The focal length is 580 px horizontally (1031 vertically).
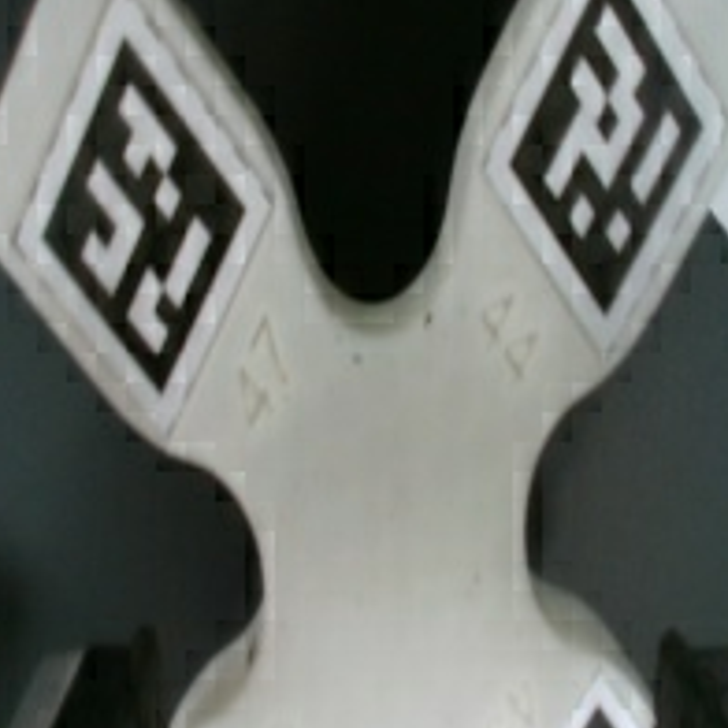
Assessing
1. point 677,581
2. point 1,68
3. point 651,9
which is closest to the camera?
point 651,9

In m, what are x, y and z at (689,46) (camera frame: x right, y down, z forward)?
(0.042, -0.023, 0.076)

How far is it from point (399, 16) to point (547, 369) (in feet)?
0.174

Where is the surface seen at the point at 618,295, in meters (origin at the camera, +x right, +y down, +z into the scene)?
(0.036, -0.005, 0.082)

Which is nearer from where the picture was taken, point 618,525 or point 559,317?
point 559,317

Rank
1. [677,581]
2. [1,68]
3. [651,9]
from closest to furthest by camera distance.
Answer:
[651,9] → [1,68] → [677,581]

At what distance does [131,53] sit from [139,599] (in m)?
0.077

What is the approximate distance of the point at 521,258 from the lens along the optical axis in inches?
3.22

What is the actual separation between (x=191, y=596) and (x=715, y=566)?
12.2 cm

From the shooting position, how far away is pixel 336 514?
0.291 ft

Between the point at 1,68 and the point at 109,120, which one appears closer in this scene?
the point at 109,120

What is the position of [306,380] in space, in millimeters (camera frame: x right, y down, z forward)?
(-8, 1, 86)

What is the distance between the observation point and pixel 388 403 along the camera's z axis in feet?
0.284

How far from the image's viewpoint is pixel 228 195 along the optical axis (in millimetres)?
83

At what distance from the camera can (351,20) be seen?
0.115m

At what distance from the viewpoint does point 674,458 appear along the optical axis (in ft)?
0.435

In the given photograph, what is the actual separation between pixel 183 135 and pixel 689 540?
12.1 centimetres

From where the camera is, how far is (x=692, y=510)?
13.5 centimetres

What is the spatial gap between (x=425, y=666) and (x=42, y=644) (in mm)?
93

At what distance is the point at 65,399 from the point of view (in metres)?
0.126

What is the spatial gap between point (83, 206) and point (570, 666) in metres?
0.082

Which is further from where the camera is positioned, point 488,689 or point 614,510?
point 614,510

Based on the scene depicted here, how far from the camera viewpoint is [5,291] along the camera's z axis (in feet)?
0.400
